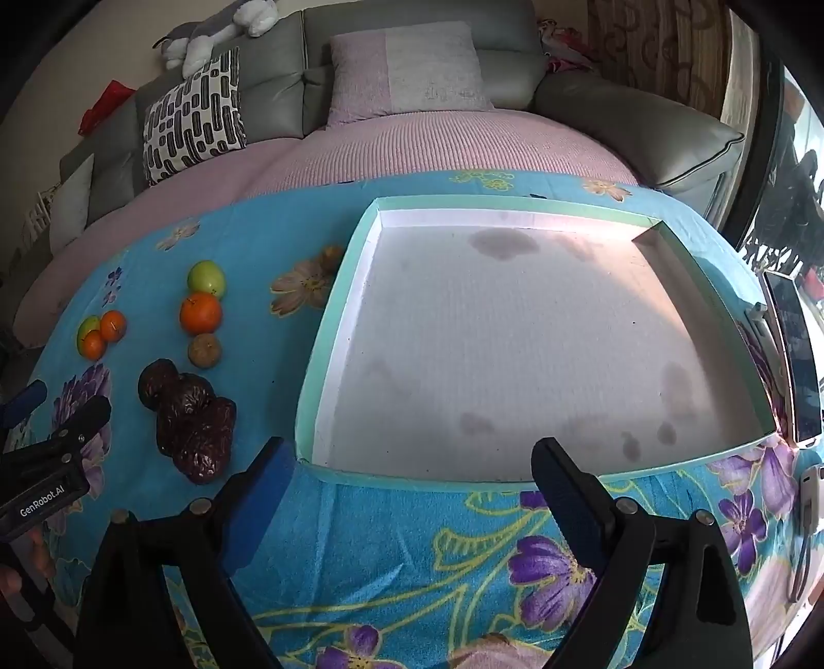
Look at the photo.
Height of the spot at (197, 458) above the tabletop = 1 inch
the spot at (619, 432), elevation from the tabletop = 0 inches
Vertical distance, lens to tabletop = 6 inches
